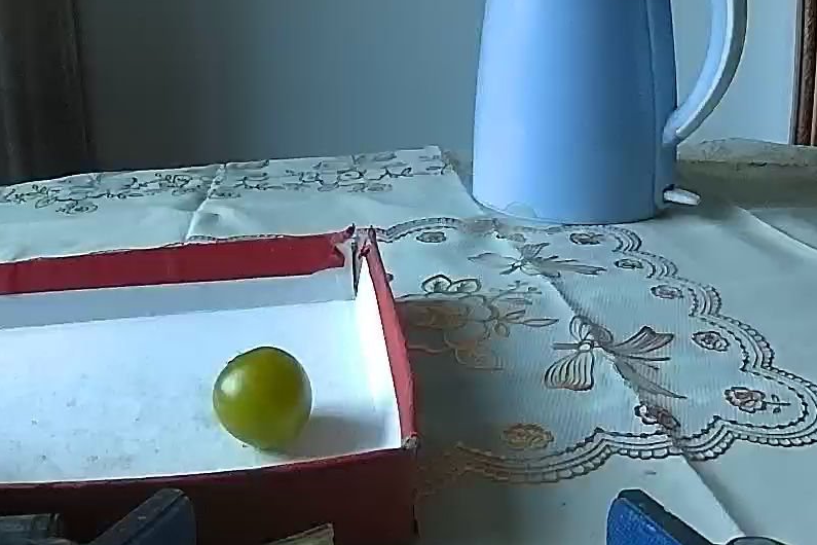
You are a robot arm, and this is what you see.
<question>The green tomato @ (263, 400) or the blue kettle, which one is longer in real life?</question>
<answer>The blue kettle.</answer>
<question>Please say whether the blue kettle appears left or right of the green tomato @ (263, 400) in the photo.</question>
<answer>Right.</answer>
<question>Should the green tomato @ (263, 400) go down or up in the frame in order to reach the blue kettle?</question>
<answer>Up.</answer>
